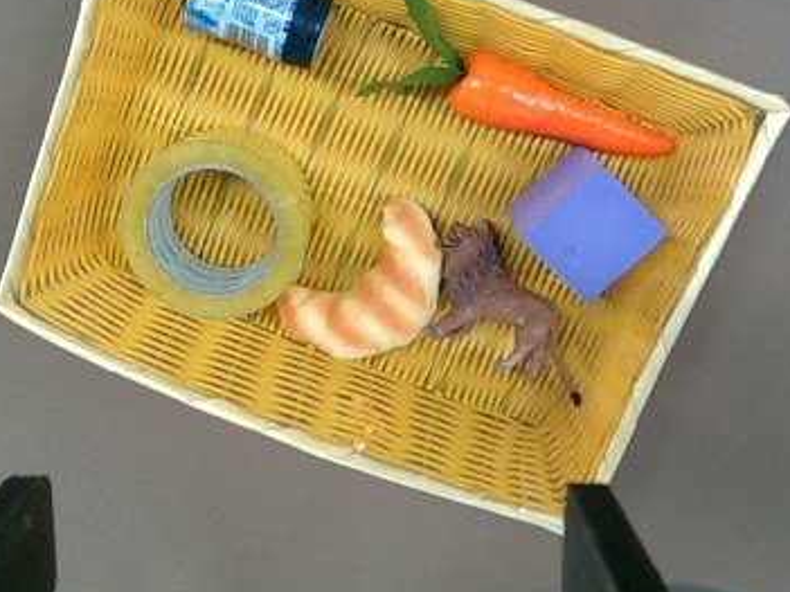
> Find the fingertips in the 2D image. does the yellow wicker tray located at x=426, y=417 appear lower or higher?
Higher
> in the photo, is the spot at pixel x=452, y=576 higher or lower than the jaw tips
Lower
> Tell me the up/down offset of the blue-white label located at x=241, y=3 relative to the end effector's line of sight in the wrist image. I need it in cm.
12.3 cm up
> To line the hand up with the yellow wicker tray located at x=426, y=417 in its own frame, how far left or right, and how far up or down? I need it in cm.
4.8 cm right and 13.7 cm down
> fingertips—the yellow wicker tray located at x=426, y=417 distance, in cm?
41.4 cm
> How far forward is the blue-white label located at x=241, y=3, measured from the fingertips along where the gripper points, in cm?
34.3 cm
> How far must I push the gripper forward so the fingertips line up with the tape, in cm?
36.5 cm
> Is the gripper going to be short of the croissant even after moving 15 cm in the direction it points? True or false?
True
